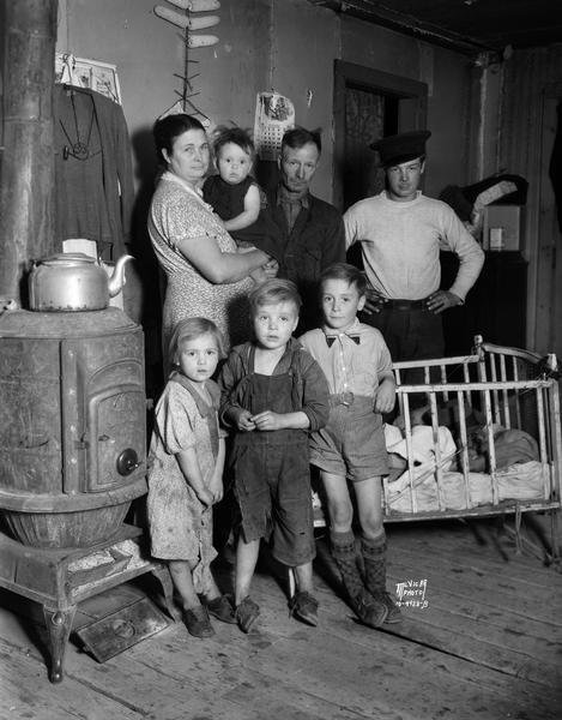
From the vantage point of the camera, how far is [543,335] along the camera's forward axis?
733 cm

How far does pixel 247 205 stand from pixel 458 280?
1.49 m

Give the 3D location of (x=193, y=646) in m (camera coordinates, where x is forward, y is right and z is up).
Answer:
(3.01, -0.31, -1.01)

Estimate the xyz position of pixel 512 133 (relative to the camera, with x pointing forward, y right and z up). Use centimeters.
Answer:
(707, 192, 188)

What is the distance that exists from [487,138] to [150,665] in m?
5.53

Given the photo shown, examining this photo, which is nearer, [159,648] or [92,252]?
[159,648]

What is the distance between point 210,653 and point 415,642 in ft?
2.40

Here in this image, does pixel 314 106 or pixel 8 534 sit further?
pixel 314 106

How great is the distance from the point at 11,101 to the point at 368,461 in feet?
6.08

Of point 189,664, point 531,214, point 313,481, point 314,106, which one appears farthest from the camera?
point 531,214

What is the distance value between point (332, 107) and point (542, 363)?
248 cm

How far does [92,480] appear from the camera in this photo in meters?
2.77

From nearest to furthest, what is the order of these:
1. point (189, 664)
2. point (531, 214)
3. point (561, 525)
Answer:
point (189, 664) → point (561, 525) → point (531, 214)

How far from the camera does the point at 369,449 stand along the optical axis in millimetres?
3254

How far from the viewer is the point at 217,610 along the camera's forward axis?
320 centimetres

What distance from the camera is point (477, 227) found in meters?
6.47

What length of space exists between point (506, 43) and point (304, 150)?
150 inches

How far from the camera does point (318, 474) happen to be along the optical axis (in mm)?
3404

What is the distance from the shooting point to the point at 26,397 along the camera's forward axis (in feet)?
8.91

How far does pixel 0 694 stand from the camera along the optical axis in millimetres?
2680

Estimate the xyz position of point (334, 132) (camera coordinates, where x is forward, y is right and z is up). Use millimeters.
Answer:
(5523, 350, 1472)

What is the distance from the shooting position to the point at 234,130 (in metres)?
3.56

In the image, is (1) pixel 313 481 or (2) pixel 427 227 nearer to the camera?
(1) pixel 313 481
